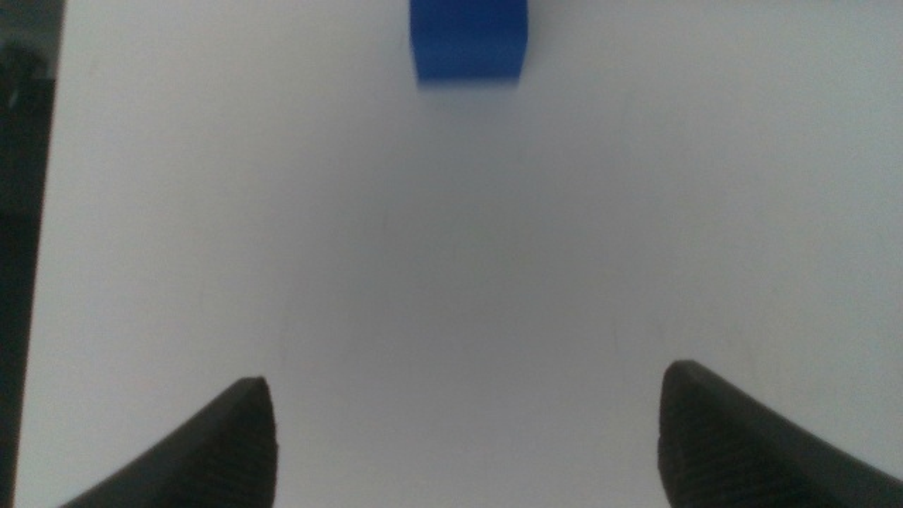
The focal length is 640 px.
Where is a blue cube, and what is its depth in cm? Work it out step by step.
Pixel: (469, 33)
Endpoints: (412, 41), (526, 41)
Span in pixels = 526 - 412 = 114 px
Physical span: about 4.7 cm
Depth = focal length * physical span / span in pixels = 640 * 4.7 / 114 = 26.4 cm
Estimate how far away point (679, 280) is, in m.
0.303
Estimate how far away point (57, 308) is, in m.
0.310
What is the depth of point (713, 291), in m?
0.302
